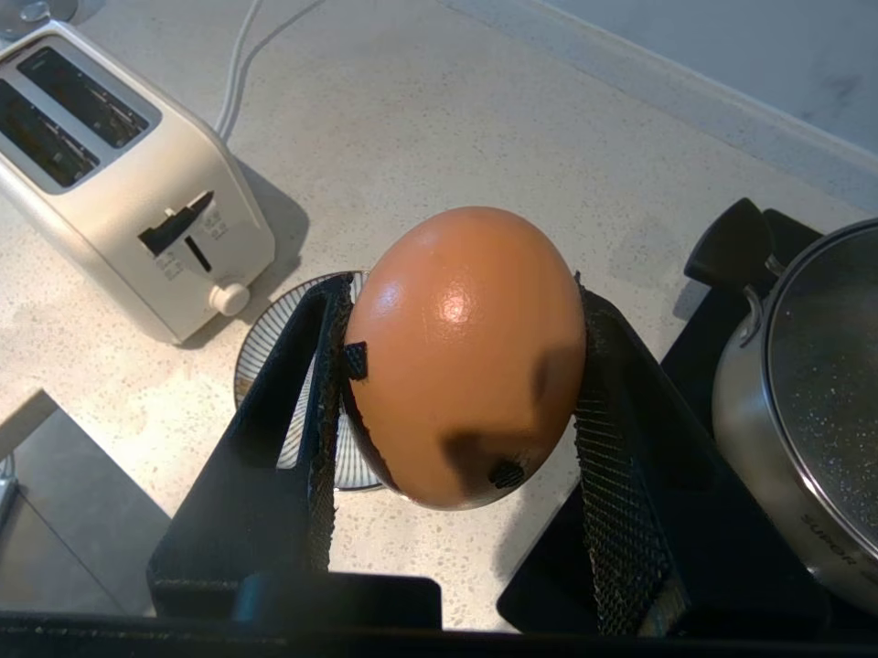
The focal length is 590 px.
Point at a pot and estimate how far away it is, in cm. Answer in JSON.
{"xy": [866, 429], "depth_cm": 32.5}
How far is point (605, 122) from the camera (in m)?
0.60
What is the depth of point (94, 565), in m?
1.24
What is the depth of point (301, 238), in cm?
55.0
